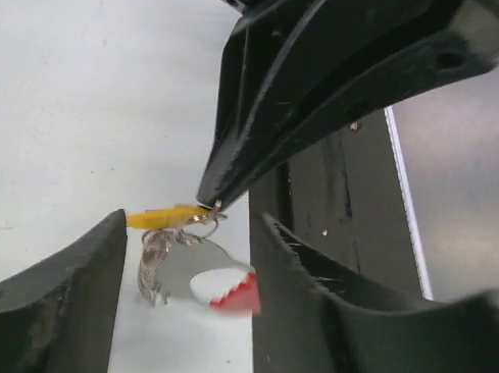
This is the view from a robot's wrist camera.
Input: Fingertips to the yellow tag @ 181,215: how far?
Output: approximately 2.0 inches
